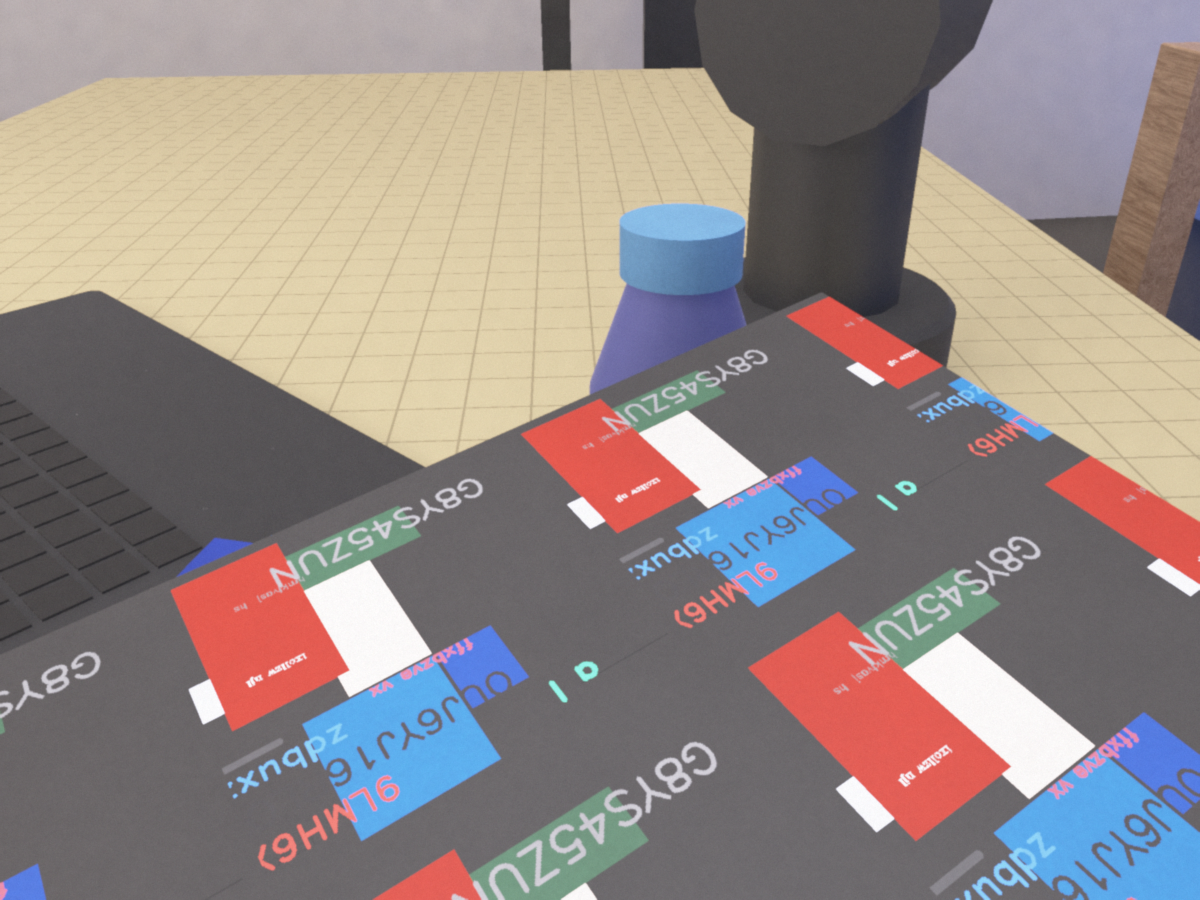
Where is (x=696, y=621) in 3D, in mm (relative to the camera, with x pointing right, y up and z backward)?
(13, -23, -132)

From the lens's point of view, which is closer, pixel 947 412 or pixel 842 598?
pixel 842 598

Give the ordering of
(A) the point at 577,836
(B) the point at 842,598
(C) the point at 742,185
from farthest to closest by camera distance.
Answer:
(C) the point at 742,185 → (B) the point at 842,598 → (A) the point at 577,836

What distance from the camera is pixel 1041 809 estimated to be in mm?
110

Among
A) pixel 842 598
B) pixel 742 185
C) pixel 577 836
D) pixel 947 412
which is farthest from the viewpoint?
pixel 742 185

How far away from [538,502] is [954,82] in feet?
11.527

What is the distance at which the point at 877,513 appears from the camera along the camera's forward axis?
0.478 ft

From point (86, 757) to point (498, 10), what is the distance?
3152 millimetres

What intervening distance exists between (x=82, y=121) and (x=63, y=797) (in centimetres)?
113.3

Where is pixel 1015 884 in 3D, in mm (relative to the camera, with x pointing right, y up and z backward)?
(44, -46, -104)

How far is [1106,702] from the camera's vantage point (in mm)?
120

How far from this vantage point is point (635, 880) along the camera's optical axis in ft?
0.347

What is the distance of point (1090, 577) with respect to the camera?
0.135 metres

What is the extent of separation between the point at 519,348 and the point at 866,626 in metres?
0.408

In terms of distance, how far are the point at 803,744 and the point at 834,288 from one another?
1.197 feet

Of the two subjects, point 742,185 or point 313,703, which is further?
point 742,185

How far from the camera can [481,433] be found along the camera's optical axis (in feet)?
1.450

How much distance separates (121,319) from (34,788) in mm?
470

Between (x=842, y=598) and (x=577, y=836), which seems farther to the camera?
(x=842, y=598)

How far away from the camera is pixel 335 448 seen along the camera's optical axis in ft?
1.335

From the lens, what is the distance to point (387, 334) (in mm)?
542

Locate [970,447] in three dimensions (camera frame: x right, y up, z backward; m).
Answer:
(0.058, 0.000, -0.156)

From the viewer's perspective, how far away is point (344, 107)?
3.653 ft
